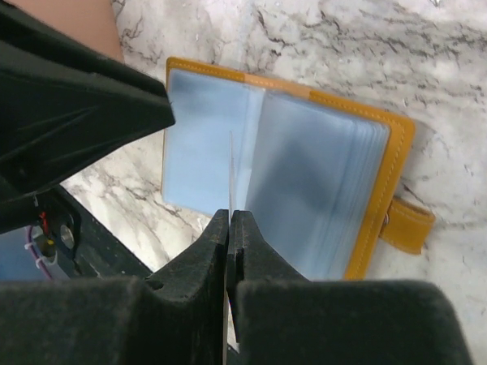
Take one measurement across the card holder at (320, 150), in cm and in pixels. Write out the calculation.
True size ≈ 16.2 cm
Edge pixels: (165, 139), (432, 220)
Size in the image = √((432 − 165)² + (220 − 139)²) = 279 px
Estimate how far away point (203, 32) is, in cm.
22.8
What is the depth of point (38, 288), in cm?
3.3
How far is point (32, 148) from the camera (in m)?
0.15
